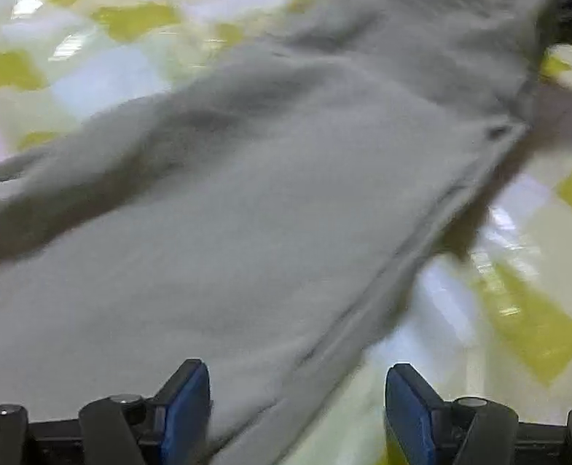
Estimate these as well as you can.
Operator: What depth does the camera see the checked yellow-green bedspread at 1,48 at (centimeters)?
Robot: 32.1 centimeters or so.
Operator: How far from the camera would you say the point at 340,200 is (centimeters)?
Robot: It's about 23.1 centimeters away.
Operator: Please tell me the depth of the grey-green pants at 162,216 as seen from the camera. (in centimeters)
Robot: Around 22.2 centimeters.
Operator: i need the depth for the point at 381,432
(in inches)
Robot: About 6.6 inches from the camera.
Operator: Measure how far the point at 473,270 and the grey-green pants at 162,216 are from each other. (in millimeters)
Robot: 134 millimeters or so.
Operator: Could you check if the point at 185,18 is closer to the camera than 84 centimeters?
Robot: Yes
